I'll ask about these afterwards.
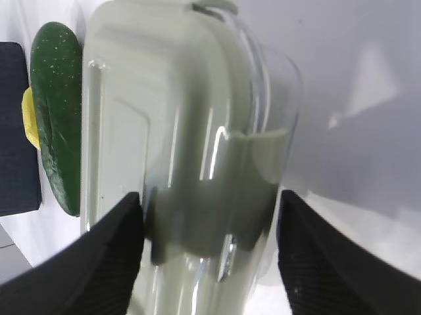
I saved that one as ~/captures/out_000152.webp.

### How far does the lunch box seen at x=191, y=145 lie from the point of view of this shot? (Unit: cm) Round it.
10

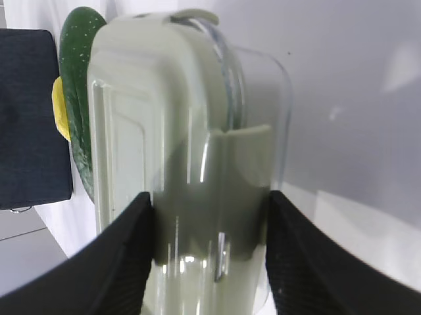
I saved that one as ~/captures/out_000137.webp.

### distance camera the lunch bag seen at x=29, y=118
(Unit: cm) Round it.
41

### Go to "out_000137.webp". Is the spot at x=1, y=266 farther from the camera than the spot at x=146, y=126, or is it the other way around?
spot at x=1, y=266

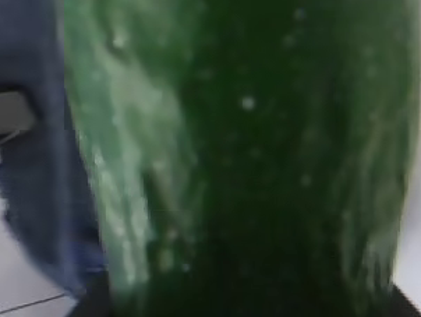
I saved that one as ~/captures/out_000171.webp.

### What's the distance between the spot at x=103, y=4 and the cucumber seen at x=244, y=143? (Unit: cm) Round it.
2

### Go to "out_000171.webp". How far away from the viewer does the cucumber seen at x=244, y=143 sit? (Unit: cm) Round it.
8

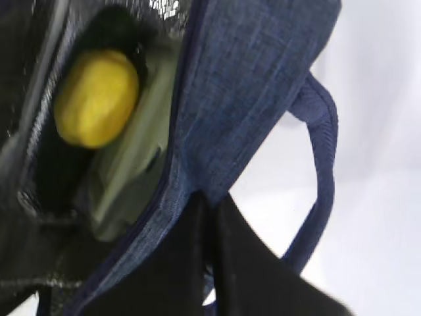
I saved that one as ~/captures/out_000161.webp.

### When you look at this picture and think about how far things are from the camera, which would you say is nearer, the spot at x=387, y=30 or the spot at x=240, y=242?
spot at x=240, y=242

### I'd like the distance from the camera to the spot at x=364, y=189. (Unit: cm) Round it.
33

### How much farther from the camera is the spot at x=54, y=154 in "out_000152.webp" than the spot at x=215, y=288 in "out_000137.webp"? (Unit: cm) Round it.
17

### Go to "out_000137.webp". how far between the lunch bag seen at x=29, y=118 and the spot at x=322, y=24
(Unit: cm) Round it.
40

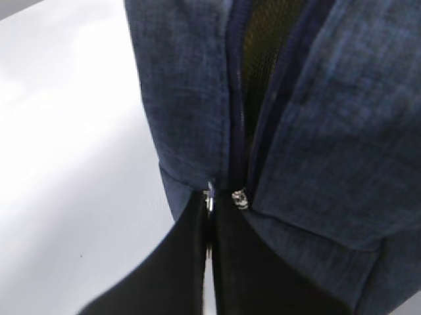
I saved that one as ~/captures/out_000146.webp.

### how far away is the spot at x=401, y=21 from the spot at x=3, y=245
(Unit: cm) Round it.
28

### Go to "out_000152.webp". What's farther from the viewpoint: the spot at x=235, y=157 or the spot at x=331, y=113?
spot at x=331, y=113

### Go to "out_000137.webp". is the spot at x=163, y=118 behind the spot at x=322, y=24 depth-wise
No.

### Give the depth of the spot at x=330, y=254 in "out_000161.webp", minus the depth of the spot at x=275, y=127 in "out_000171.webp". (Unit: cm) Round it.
26

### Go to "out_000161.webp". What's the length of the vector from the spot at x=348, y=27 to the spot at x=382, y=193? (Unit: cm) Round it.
17

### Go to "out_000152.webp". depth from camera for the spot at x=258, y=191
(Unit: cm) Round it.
10

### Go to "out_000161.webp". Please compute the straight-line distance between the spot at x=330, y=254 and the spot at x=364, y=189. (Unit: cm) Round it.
7

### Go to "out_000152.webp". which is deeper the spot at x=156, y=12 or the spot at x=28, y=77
spot at x=28, y=77

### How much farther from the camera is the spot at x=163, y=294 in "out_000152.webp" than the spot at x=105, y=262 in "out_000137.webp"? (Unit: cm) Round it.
4

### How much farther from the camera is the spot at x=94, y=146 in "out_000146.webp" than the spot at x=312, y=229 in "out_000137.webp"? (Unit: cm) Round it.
21

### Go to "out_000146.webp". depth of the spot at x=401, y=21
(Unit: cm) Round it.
7

